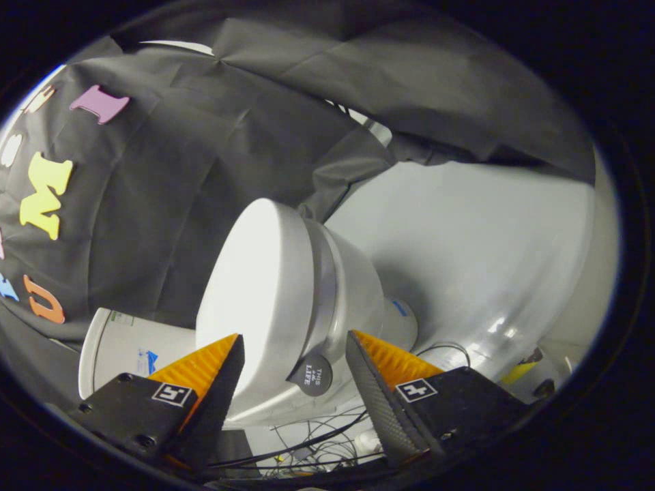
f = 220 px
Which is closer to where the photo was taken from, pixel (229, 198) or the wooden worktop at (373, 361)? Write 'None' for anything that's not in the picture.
None
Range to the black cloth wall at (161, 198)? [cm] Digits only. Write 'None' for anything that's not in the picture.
72.0
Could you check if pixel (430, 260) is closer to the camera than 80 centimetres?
Yes
